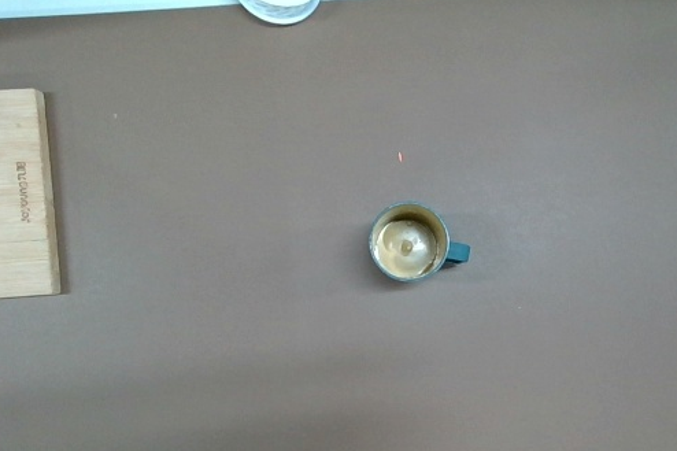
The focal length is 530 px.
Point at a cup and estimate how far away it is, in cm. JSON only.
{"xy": [410, 246], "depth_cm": 63.0}
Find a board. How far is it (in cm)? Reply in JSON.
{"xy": [15, 225], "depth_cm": 60.6}
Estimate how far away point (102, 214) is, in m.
0.63
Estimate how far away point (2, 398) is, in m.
0.63
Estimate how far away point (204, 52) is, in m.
0.63
